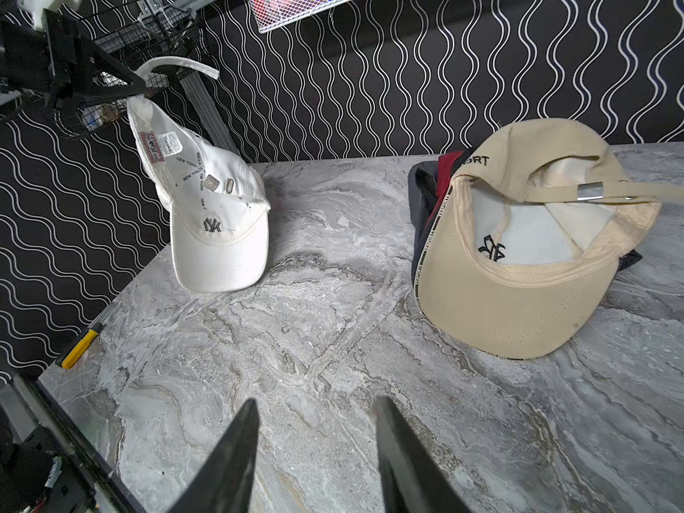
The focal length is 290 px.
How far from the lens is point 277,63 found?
684 mm

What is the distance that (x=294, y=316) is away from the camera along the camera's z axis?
1.500ft

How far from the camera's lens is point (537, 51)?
19.09 inches

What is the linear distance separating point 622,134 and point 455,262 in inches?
17.23

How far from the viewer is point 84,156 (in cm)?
61.0

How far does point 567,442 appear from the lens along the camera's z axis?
0.28 metres

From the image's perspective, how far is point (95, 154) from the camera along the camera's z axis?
0.63 m

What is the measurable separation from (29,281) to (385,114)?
0.84 metres

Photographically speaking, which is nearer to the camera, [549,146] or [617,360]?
[617,360]

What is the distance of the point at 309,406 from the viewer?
358mm

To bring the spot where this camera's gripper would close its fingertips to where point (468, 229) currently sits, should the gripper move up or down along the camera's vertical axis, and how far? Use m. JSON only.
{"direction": "up", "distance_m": 0.077}

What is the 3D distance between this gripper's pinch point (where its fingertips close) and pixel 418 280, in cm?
24.7

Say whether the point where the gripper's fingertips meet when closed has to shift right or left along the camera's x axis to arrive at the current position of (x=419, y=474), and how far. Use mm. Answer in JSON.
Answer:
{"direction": "right", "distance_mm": 24}

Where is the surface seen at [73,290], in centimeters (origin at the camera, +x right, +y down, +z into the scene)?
(-62.1, 7.2, 61.6)

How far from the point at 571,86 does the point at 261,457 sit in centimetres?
69.2

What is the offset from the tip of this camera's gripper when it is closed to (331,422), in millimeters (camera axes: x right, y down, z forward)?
(-7, 132, 243)

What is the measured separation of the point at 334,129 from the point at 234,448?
761mm

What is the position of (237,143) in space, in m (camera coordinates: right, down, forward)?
(-0.349, -0.351, 0.921)

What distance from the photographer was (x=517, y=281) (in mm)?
339

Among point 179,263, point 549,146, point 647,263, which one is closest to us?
point 549,146

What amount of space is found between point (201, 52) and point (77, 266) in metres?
0.60

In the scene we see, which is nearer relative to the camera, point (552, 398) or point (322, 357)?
point (552, 398)

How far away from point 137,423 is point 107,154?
590 mm

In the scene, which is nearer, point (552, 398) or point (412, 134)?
point (552, 398)

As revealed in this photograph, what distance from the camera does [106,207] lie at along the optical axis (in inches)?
25.93

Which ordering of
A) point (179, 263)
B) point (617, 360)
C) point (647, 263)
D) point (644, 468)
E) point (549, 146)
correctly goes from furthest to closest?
point (179, 263)
point (647, 263)
point (549, 146)
point (617, 360)
point (644, 468)

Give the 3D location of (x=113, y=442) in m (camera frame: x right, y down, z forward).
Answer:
(-0.328, 0.249, 0.391)
